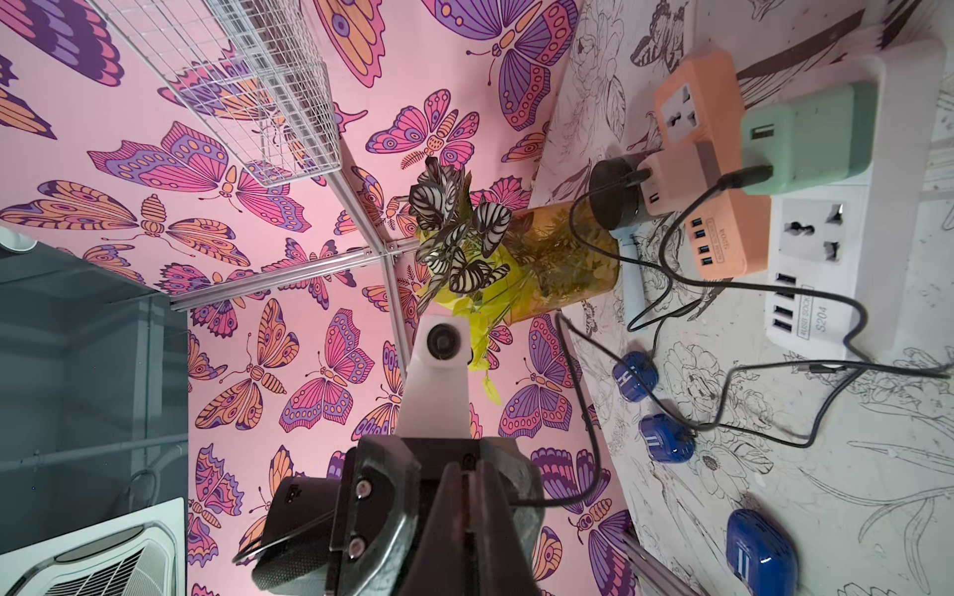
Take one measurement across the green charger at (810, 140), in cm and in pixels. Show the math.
Real size ≈ 4.0 cm
Opposite edges: (801, 96), (820, 185)
Size in the image = sqrt((820 - 801)^2 + (185 - 96)^2) = 91 px
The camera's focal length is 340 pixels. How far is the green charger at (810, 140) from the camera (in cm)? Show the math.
Depth = focal length * real size / size in the image = 340 * 4.0 / 91 = 14.9 cm
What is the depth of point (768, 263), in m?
0.226
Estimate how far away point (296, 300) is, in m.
0.897
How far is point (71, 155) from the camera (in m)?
0.478
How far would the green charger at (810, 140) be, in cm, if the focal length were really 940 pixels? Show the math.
Depth = focal length * real size / size in the image = 940 * 4.0 / 91 = 41.3 cm
